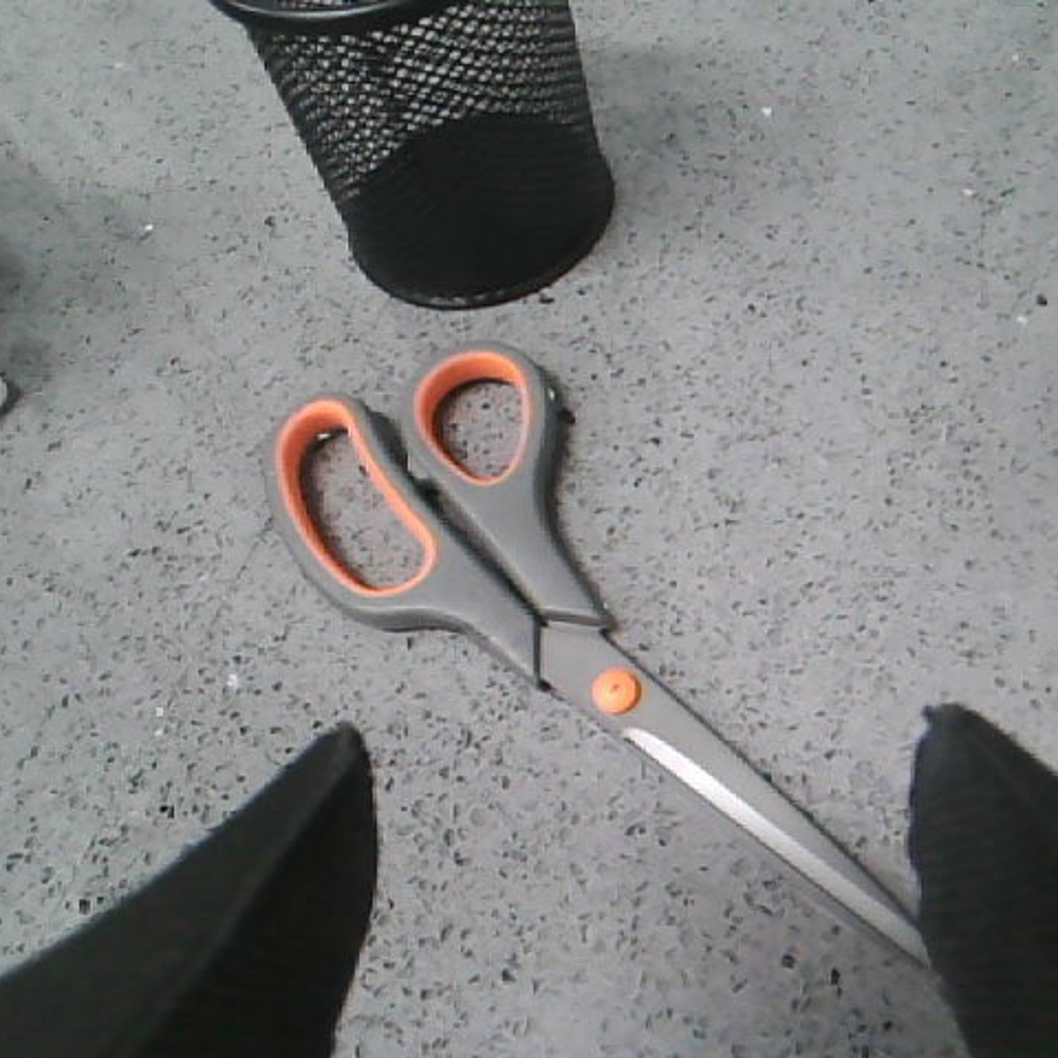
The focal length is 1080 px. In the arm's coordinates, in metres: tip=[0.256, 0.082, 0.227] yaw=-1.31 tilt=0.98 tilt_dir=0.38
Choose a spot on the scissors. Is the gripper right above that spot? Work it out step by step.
Scissors: pixel (497, 578)
Spot straight below the gripper: (761, 1000)
Error right in the picture ≈ -0.053 m
Error up in the picture ≈ 0.093 m
Picture right, in the arm's axes = (cos(yaw), sin(yaw)) = (cos(-1.31), sin(-1.31)) = (0.258, -0.966)
Picture up, in the arm's axes = (-sin(yaw), cos(yaw)) = (0.966, 0.258)
Move = error right × picture right + error up × picture up = -0.053 × (0.258, -0.966) + 0.093 × (0.966, 0.258) = (0.076, 0.075) m
New position = tip + move = (0.256, 0.082) + (0.076, 0.075) = (0.332, 0.157) m
Distance to move = √(0.076² + 0.075²) = 0.107 m
Lined up (within 0.02 m)? 0.107 ≥ 0.02, so no
